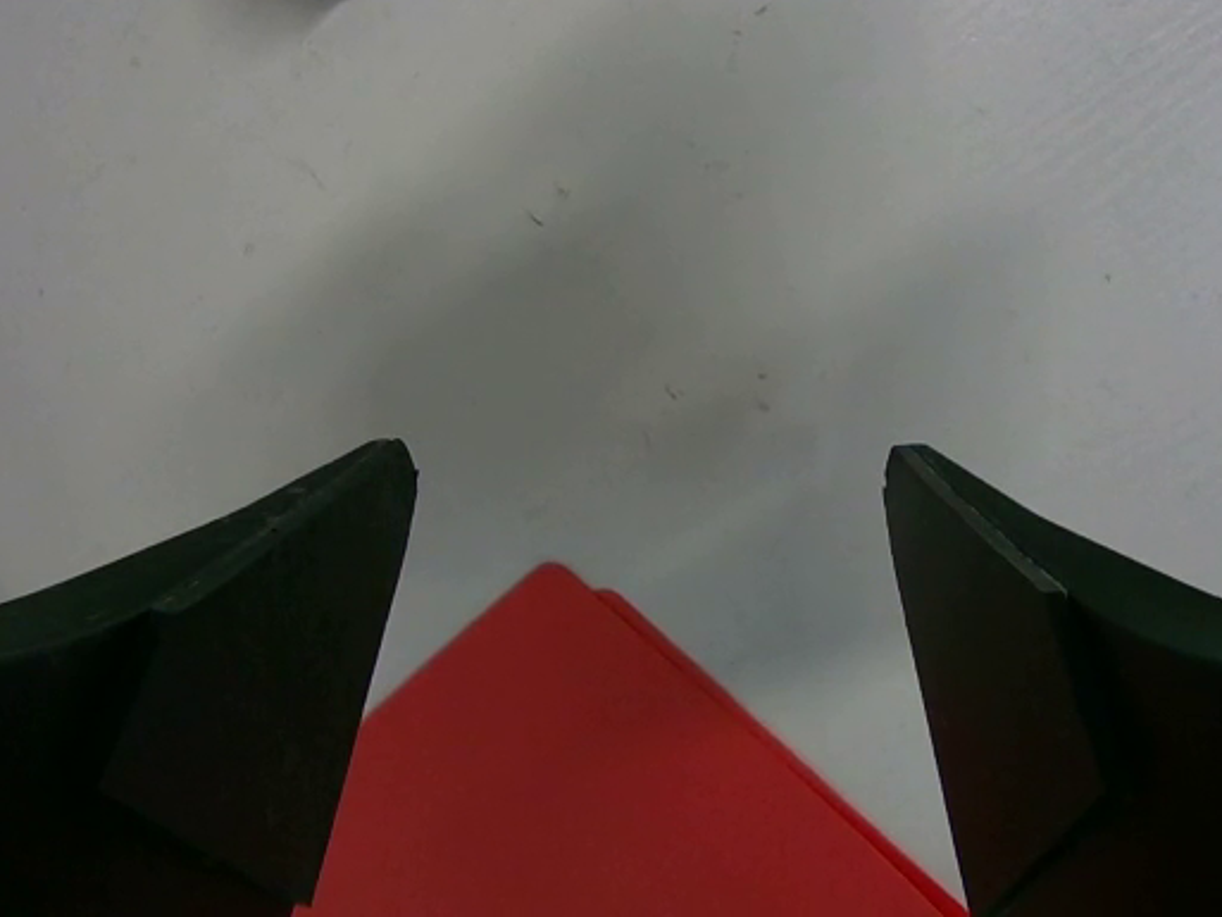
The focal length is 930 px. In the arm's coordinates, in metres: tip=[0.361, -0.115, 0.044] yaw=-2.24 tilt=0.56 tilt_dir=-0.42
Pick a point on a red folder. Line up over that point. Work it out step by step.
Red folder: pixel (558, 768)
Going straight down, the gripper lands at: (688, 368)
Offset right in the picture ≈ -0.034 m
Offset up in the picture ≈ -0.109 m
Picture right, in the arm's axes = (cos(yaw), sin(yaw)) = (cos(-2.24), sin(-2.24)) = (-0.620, -0.784)
Picture up, in the arm's axes = (-sin(yaw), cos(yaw)) = (0.784, -0.620)
Move = offset right × picture right + offset up × picture up = -0.034 × (-0.620, -0.784) + (-0.109) × (0.784, -0.620) = (-0.064, 0.094) m
New position = tip + move = (0.361, -0.115) + (-0.064, 0.094) = (0.297, -0.021) m
Distance to move = √((-0.064)² + 0.094²) = 0.114 m
Lined up to begin with (within 0.02 m)? 0.114 ≥ 0.02, so no
